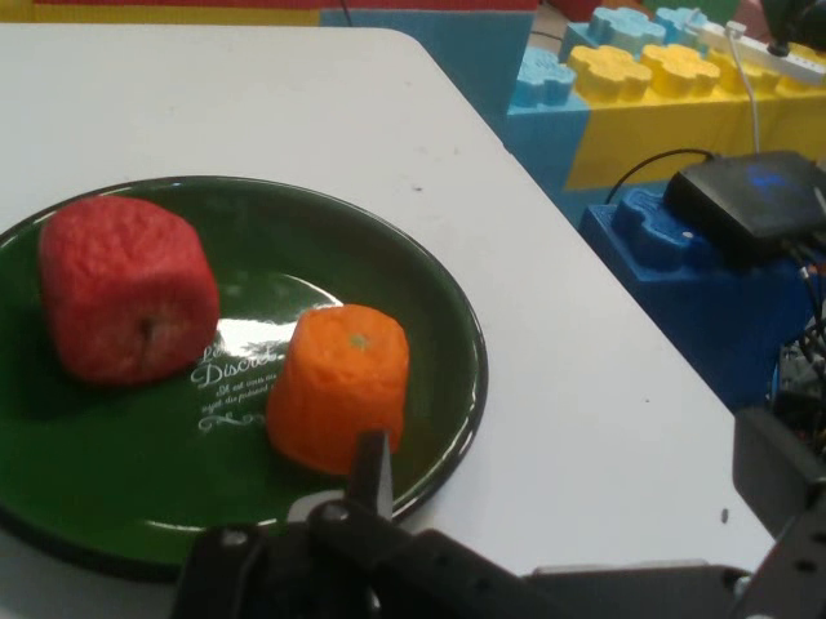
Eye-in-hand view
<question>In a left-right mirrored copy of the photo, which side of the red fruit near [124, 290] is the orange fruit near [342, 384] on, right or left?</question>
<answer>left</answer>
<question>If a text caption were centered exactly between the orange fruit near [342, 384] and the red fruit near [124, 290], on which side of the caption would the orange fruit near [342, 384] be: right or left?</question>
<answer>right</answer>
